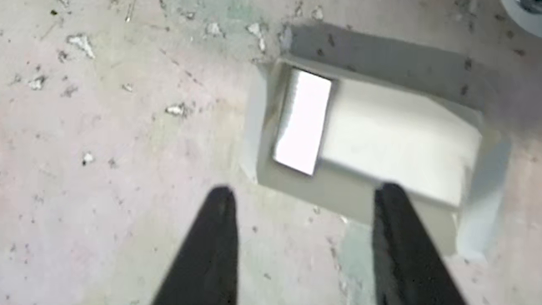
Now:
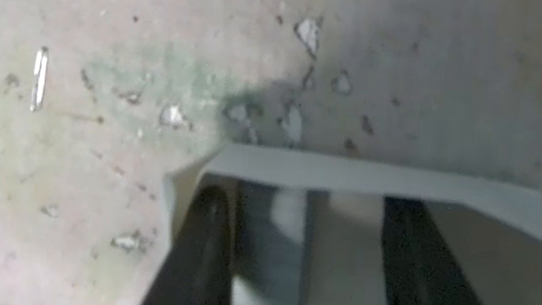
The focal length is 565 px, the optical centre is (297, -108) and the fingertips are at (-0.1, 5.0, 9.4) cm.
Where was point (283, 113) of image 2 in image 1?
[282, 30]
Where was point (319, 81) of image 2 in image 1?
[305, 11]
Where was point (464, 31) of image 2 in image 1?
out of view
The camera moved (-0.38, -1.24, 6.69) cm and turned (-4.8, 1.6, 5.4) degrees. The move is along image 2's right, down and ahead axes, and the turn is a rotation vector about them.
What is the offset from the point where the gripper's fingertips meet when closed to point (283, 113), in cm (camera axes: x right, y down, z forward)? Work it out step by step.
Same point in image 1: (282, 30)
Lens distortion: small
With the camera's turn undone = (282, 30) rotated by (4.8, -1.6, -5.4) degrees = (277, -18)
Shift in y = -18 - 113 = -131 px
Pixels from centre = -18 - (-108) = 90 px
Depth = (focal length * move down - pixels from centre * move ahead) / shift = (565 * (-1.24) - 90 * 6.69) / (-131) = (-700.6 - 602.1) / (-131) = -1302.7 / (-131) = 9.9 cm
Right of the camera: about -0.2 cm
Down from the camera: about 3.6 cm
Offset = (right, down, depth) - fingertips = (-0.2, 3.6, 9.9) - (-0.1, 5.0, 9.4) = (-0.1, -1.4, 0.5) cm
Would the fingertips close on that exact spot? maybe
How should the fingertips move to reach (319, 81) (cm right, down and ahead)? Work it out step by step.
Same point in image 1: (305, 11)
Lens distortion: small
With the camera's turn undone = (305, 11) rotated by (4.8, -1.6, -5.4) degrees = (298, -38)
Shift in y = -38 - 81 = -119 px
Pixels from centre = -38 - (-108) = 70 px
Depth = (focal length * move down - pixels from centre * move ahead) / shift = (565 * (-1.24) - 70 * 6.69) / (-119) = (-700.6 - 468.3) / (-119) = -1168.9 / (-119) = 9.8 cm
Right of the camera: about 0.4 cm
Down from the camera: about 3.1 cm
Offset = (right, down, depth) - fingertips = (0.4, 3.1, 9.8) - (-0.1, 5.0, 9.4) = (0.5, -1.9, 0.4) cm
Would the fingertips close on that exact spot? maybe
